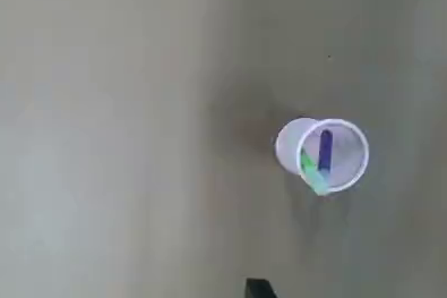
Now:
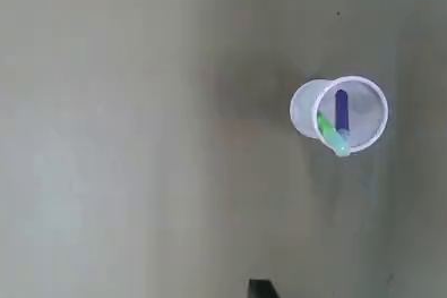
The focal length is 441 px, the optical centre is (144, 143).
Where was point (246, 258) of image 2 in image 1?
[221, 284]
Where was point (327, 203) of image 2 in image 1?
[304, 237]
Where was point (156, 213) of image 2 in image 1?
[138, 232]
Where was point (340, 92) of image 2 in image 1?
[325, 132]
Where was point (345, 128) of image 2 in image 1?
[327, 168]
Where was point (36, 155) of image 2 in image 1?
[26, 164]
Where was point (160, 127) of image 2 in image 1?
[149, 149]
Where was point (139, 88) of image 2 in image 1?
[133, 109]
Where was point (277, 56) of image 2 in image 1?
[269, 91]
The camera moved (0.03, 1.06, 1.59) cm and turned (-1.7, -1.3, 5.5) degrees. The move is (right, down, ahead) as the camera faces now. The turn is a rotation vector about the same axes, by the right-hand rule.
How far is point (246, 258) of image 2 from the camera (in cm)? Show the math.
In image 1: (221, 284)
Lens distortion: small
Without the rotation = (221, 284) rotated by (1.7, 1.3, -5.5) degrees = (243, 262)
Parallax in y = 262 - 258 = 4 px, too small to triangulate
Depth ≈ 64.5 cm
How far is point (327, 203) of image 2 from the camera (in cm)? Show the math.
In image 1: (304, 237)
Lens distortion: small
Without the rotation = (304, 237) rotated by (1.7, 1.3, -5.5) degrees = (322, 208)
Parallax in x = 322 - 327 = -5 px, too small to triangulate
Depth ≈ 63.3 cm
